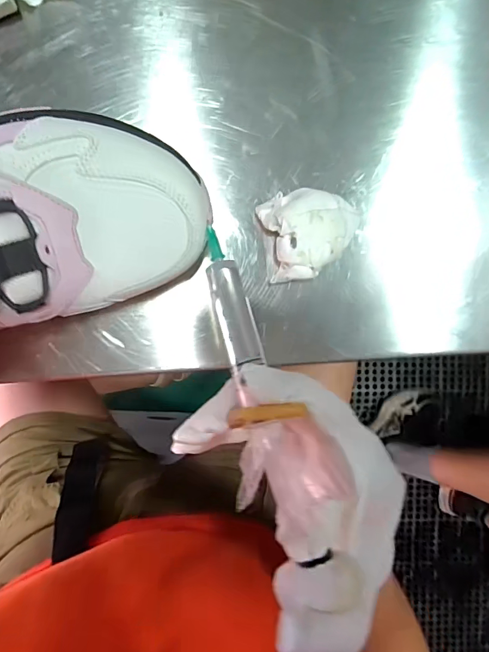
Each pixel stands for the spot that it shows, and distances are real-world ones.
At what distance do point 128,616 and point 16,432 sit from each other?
1.115 ft

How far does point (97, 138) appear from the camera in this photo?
0.609 ft

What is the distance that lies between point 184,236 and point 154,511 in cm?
27.8

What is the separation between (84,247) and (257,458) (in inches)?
4.89

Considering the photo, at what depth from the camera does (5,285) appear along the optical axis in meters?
0.169

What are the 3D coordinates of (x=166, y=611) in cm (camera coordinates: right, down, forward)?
(-4.6, 16.1, 24.2)

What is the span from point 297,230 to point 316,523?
6.09 inches

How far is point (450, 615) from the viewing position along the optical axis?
1.168m

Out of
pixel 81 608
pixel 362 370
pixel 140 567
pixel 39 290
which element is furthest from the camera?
pixel 362 370

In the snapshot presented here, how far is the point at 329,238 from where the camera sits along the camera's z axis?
252 mm

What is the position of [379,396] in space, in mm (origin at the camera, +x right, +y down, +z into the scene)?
(329, 170, 1083)

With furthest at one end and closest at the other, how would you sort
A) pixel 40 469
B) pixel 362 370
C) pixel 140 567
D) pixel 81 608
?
pixel 362 370
pixel 40 469
pixel 140 567
pixel 81 608

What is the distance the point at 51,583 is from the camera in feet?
0.788

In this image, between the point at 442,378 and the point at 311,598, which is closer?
the point at 311,598

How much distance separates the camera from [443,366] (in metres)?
1.096

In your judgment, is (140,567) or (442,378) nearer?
(140,567)

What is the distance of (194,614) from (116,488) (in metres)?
0.193

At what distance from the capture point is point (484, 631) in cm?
117.5

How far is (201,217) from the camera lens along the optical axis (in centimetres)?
20.1

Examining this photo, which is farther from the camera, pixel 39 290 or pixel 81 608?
pixel 81 608

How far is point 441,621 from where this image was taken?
3.832 ft

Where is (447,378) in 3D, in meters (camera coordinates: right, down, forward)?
(0.501, 0.125, 1.103)

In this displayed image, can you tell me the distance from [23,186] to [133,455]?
1.217ft
